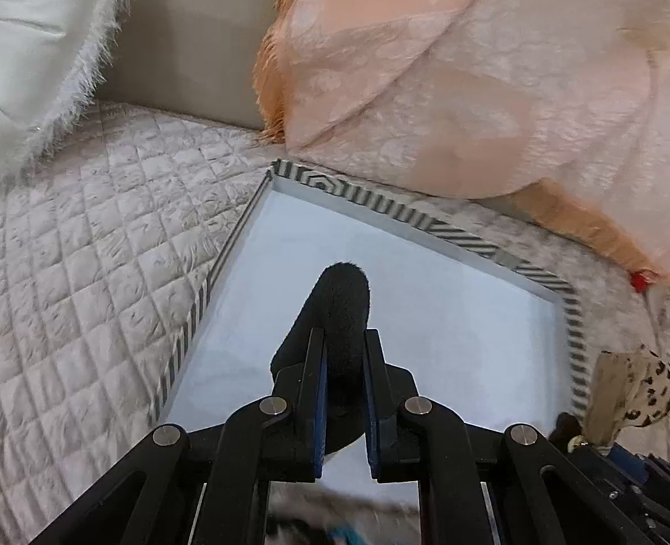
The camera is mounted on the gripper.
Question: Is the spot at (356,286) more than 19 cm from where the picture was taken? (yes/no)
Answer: no

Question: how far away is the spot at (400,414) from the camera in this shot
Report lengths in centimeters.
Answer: approximately 7.4 cm

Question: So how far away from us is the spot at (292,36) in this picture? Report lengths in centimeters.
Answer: approximately 22.7 cm

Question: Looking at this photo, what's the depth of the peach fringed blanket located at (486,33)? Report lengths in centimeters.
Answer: approximately 23.8 cm

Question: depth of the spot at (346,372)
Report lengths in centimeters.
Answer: approximately 11.1 cm

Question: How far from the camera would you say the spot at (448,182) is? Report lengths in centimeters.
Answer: approximately 34.2 cm

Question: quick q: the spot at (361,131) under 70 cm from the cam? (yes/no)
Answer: yes

